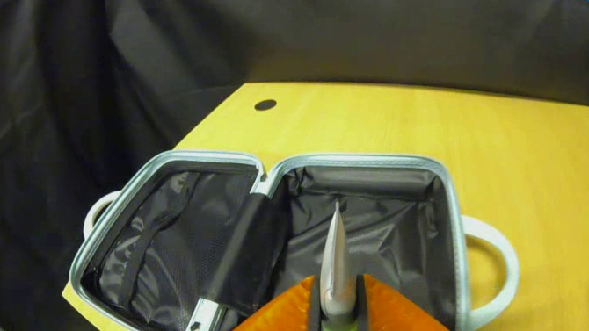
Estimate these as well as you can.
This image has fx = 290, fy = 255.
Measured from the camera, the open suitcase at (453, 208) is twenty-six centimetres away.
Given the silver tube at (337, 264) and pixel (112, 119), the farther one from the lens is pixel (112, 119).
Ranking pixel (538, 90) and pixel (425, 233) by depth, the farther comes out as pixel (538, 90).
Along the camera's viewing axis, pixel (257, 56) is sixty-eight centimetres out.
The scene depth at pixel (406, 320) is nine centimetres.
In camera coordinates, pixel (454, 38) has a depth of forty-eight centimetres.
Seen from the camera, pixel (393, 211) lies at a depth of thirty-four centimetres.
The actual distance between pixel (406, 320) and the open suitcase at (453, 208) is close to twenty-one centimetres.
